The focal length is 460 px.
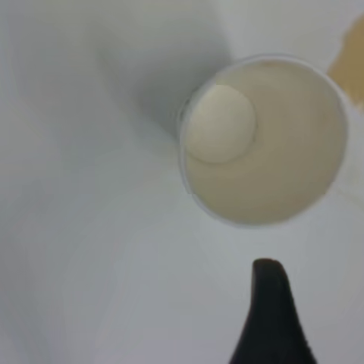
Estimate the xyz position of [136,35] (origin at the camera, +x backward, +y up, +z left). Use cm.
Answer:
(-33.3, 10.4, 3.2)

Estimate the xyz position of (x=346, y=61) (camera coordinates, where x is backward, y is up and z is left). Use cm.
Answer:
(-35.8, 9.3, -12.7)

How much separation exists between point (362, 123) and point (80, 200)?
23.2 cm

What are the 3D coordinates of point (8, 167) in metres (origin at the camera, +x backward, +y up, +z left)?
(-0.340, 0.010, 0.124)

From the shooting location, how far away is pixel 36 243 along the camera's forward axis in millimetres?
356

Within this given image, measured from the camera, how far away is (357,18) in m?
0.351

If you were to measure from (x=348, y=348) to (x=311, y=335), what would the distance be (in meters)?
0.040

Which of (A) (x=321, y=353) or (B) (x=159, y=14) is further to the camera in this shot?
(A) (x=321, y=353)

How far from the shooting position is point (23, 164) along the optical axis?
341 mm

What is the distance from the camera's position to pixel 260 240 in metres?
0.383

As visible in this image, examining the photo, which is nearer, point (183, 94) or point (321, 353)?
point (183, 94)

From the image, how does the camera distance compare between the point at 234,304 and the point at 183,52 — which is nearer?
the point at 183,52

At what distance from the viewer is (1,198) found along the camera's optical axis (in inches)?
13.55

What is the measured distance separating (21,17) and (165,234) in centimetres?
18.5

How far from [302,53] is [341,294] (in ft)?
0.690

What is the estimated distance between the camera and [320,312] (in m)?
0.407

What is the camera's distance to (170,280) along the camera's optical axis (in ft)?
1.243

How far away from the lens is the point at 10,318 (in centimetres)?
36.6

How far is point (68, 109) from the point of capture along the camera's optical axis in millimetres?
336

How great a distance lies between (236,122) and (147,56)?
82 mm

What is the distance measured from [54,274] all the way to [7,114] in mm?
126
